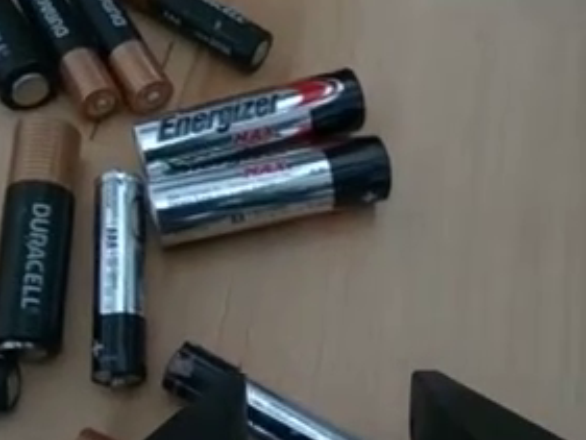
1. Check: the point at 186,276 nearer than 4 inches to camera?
no
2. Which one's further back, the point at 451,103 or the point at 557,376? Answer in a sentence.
Of the point at 451,103 and the point at 557,376, the one with the larger depth is the point at 451,103.
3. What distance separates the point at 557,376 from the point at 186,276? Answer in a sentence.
As the crow flies, the point at 557,376 to the point at 186,276 is 3.0 inches.
